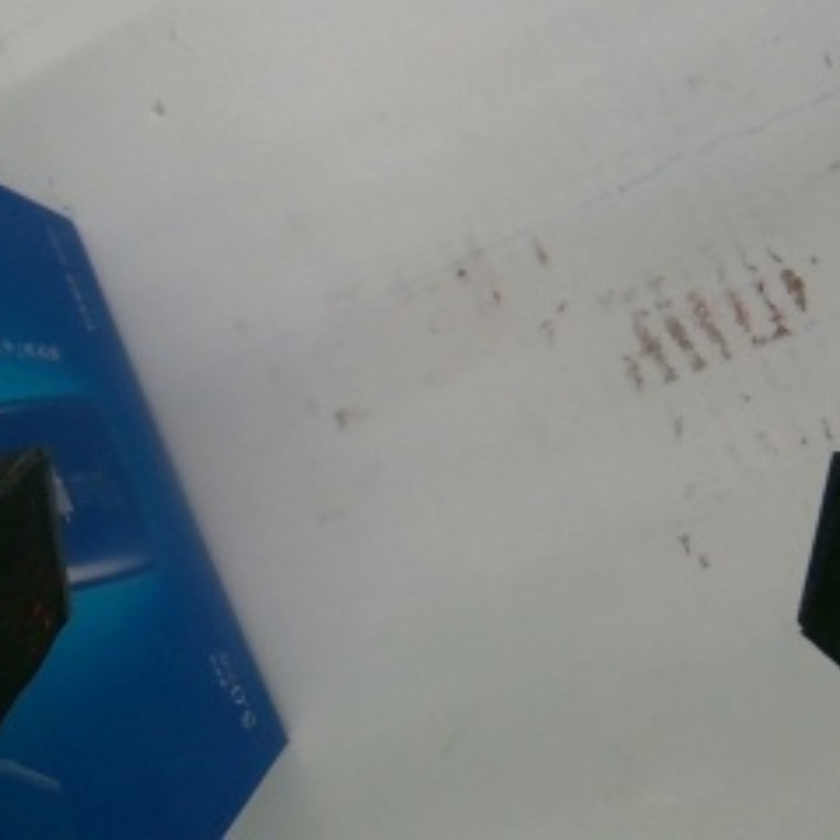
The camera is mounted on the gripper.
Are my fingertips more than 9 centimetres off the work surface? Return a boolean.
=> True.
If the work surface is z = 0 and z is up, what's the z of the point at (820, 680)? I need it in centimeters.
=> 0.0
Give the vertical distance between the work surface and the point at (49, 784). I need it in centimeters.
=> 14.5
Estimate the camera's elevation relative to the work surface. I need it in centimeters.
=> 31.0
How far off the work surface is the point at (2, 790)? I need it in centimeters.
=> 16.0
